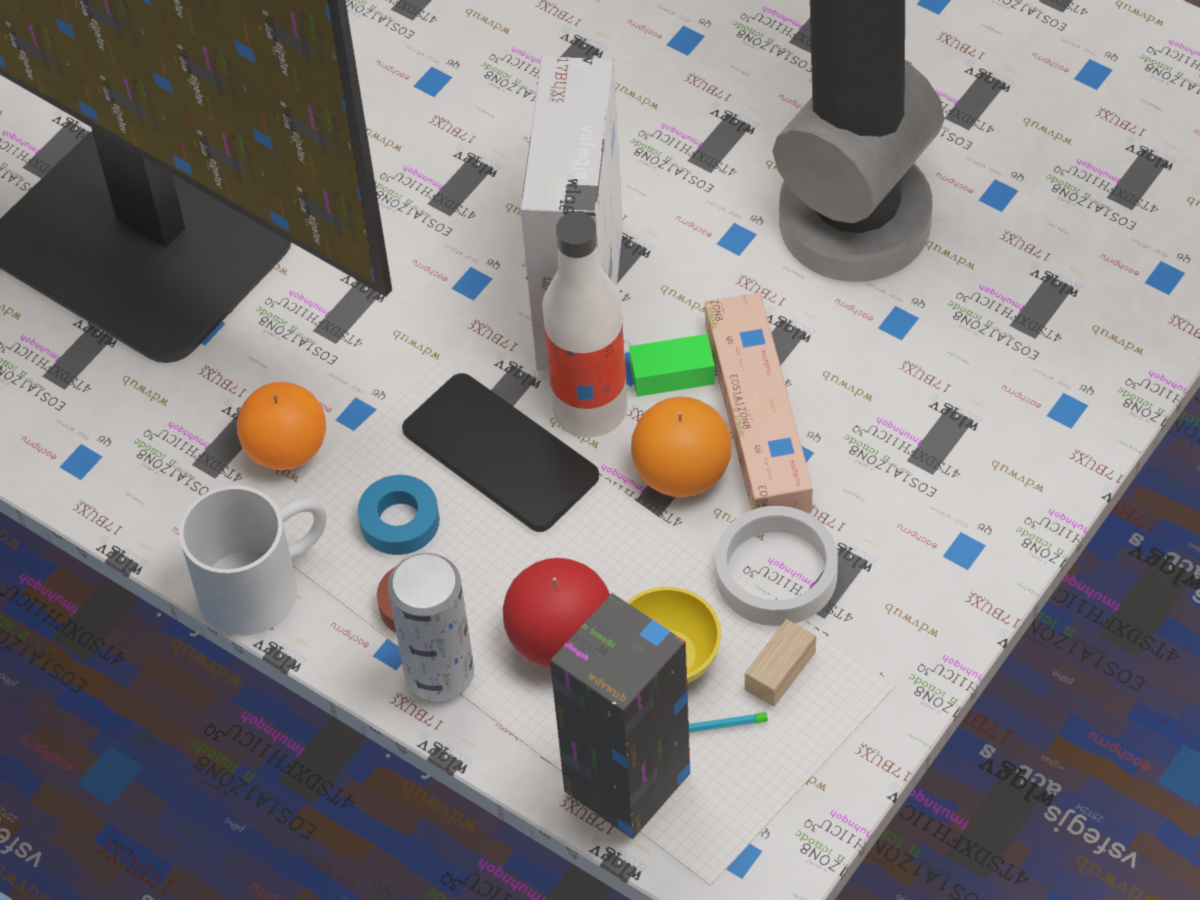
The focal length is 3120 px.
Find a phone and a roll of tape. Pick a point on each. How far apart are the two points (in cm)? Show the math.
Phone: pixel (501, 452), depth: about 245.1 cm
Roll of tape: pixel (404, 533), depth: about 240.0 cm
Difference across the image: about 9.6 cm
Depth difference = 245.1 - 240.0 = 5.1 cm
Total distance = sqrt(difference across the image^2 + depth difference^2) = sqrt(9.6^2 + 5.1^2) = 10.9 cm
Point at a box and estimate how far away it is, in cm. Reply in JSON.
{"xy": [570, 172], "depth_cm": 235.0}
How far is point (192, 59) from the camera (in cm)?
228.4
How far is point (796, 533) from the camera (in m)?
2.404
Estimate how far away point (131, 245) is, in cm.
258.3
